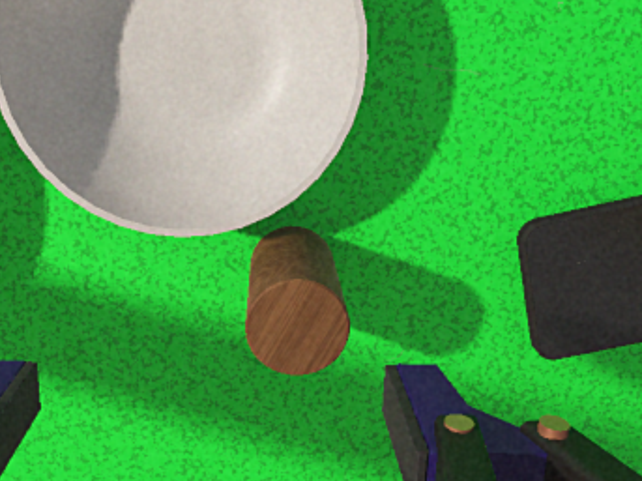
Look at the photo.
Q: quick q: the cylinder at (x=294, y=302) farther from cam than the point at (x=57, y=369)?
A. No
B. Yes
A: A
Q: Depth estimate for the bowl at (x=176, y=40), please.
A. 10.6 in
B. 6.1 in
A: A
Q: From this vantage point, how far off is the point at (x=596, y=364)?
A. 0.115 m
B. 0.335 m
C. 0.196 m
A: B
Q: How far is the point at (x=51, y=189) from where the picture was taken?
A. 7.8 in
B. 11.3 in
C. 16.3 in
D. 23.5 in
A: B
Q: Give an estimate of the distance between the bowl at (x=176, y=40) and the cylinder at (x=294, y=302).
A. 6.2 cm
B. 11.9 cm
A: B
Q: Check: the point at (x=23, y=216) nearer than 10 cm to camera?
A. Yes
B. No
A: B
